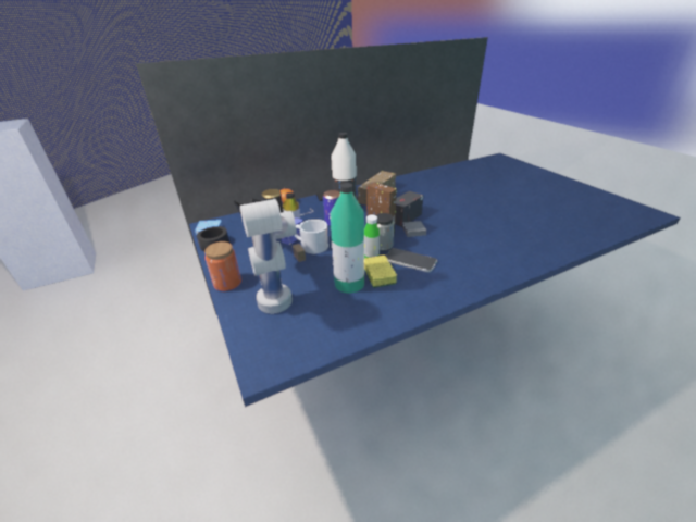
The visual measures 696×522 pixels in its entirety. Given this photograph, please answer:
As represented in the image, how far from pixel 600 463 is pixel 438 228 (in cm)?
100.8

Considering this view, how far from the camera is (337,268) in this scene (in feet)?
3.320

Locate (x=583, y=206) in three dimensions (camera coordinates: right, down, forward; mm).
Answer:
(941, -219, 1451)

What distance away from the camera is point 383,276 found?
1.049m

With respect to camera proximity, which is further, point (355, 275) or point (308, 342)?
point (355, 275)

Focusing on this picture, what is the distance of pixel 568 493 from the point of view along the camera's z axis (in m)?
1.212

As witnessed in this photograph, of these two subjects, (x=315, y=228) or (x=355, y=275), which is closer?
(x=355, y=275)

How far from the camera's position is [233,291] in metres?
1.065

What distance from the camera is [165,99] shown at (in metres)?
1.385

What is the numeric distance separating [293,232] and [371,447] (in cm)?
87.3

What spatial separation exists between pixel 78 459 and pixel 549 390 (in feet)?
6.141

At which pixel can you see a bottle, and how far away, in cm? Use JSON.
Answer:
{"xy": [371, 238], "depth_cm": 112.8}

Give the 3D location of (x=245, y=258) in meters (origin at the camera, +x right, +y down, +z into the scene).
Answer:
(-0.343, -0.009, 1.211)

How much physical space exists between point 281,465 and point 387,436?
407 millimetres

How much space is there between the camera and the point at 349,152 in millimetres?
1302

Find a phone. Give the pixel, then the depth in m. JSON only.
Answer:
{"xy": [411, 260], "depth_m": 1.158}

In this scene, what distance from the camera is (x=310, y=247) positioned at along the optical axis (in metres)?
1.208

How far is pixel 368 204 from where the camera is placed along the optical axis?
1269 millimetres

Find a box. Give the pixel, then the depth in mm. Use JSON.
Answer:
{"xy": [414, 228], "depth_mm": 1295}

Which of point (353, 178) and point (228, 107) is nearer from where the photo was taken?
point (353, 178)
